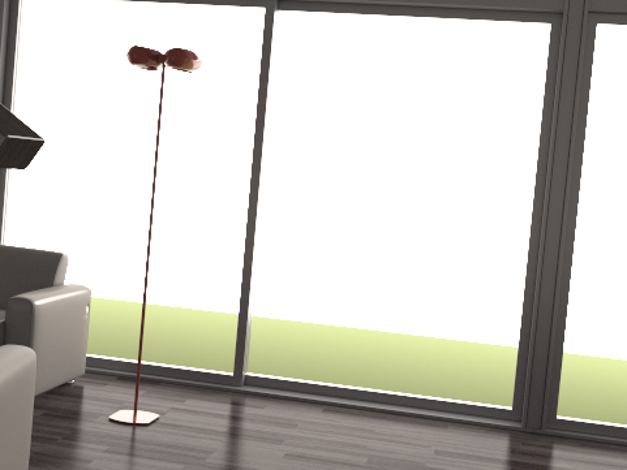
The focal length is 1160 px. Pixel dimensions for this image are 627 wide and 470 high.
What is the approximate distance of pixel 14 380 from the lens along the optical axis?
12.6 feet

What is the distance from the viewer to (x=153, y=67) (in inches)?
221

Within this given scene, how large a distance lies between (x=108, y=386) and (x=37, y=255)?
820mm

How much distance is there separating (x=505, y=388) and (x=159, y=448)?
3120 mm

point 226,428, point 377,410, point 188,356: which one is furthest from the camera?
point 188,356

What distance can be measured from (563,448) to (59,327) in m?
2.62

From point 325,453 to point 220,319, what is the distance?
431cm

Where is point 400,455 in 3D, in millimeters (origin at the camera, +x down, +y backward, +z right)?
(1018, -5407, 398)

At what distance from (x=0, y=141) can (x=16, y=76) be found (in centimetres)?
627

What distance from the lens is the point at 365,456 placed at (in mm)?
5310

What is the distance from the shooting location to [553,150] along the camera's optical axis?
6158 mm

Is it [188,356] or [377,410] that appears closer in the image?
[377,410]

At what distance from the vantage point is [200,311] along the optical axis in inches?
389

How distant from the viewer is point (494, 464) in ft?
17.8

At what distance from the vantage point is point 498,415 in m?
6.41

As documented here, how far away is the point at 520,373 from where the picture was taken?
6.38 metres

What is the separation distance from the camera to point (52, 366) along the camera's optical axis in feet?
19.2

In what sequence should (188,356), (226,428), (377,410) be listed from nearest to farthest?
(226,428), (377,410), (188,356)

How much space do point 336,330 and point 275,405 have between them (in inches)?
132

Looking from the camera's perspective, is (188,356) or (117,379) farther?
(188,356)

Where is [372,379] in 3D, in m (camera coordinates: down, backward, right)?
(0.91, -7.36, 0.36)

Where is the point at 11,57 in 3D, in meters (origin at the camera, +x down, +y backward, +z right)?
(-1.05, -6.72, -1.79)
